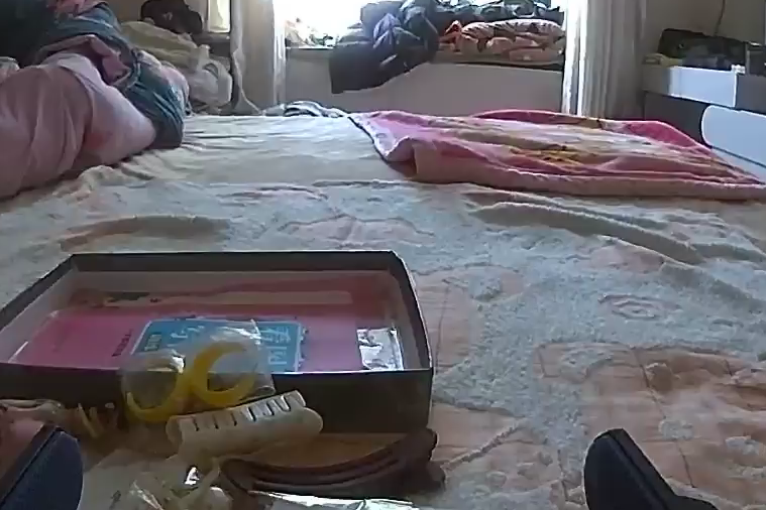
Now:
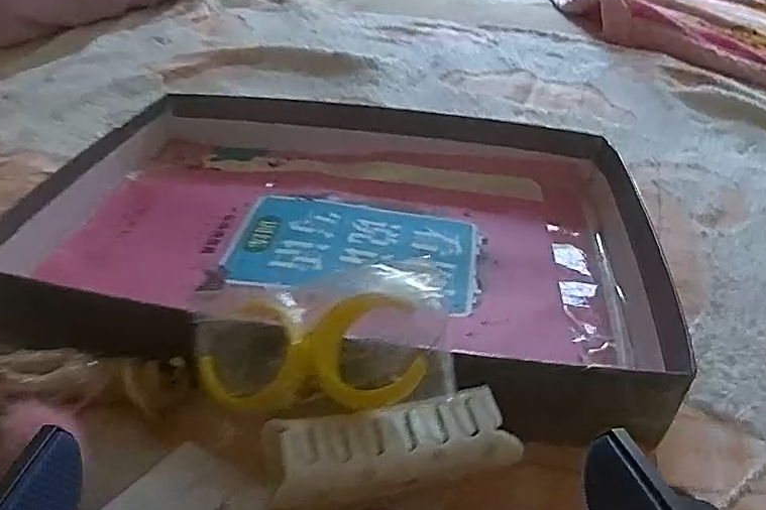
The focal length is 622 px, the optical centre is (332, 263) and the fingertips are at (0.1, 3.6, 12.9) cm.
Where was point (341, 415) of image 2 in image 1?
[212, 411]
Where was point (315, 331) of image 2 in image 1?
[191, 367]
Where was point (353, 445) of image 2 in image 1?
[219, 422]
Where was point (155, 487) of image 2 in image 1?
[105, 467]
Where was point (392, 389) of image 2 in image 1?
[235, 389]
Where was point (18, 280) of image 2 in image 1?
out of view
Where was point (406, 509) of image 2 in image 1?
[256, 459]
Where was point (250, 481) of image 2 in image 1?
[161, 457]
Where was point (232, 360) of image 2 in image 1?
[144, 390]
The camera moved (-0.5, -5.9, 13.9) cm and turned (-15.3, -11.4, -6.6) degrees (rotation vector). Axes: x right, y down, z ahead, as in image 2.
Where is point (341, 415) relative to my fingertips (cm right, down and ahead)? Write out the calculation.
Match in image 1: (212, 411)
Lens distortion: small
Corrected for the turn = (212, 411) rotated by (15.3, 11.4, 6.6) degrees = (333, 234)
Shift in y = 234 - 415 = -181 px
Pixels from centre = 234 - 263 = -29 px
Depth = (focal length * move down - pixels from centre * move ahead) / shift = (622 * (-5.9) - (-29) * 13.9) / (-181) = (-3669.8 - (-403.1)) / (-181) = -3266.7 / (-181) = 18.0 cm
Right of the camera = (x - centre x) * depth / focal length = (341 - 332) * 18.0 / 622 = 0.3 cm
Down from the camera = (y - centre y) * depth / focal length = (415 - 263) * 18.0 / 622 = 4.4 cm
From the fingertips = (right, down, depth) - fingertips = (0.3, 4.4, 18.0) - (0.1, 3.6, 12.9) = (0.2, 0.8, 5.1) cm
Would closing now pinch that exact spot? no
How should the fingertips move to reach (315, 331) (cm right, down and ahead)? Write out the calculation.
Match in image 1: (191, 367)
Lens distortion: small
Corrected for the turn = (191, 367) rotated by (15.3, 11.4, 6.6) degrees = (317, 190)
Shift in y = 190 - 331 = -141 px
Pixels from centre = 190 - 263 = -73 px
Depth = (focal length * move down - pixels from centre * move ahead) / shift = (622 * (-5.9) - (-73) * 13.9) / (-141) = (-3669.8 - (-1014.7)) / (-141) = -2655.1 / (-141) = 18.8 cm
Right of the camera = (x - centre x) * depth / focal length = (315 - 332) * 18.8 / 622 = -0.5 cm
Down from the camera = (y - centre y) * depth / focal length = (331 - 263) * 18.8 / 622 = 2.1 cm
From the fingertips = (right, down, depth) - fingertips = (-0.5, 2.1, 18.8) - (0.1, 3.6, 12.9) = (-0.6, -1.5, 5.9) cm
Would closing now pinch that exact spot? no
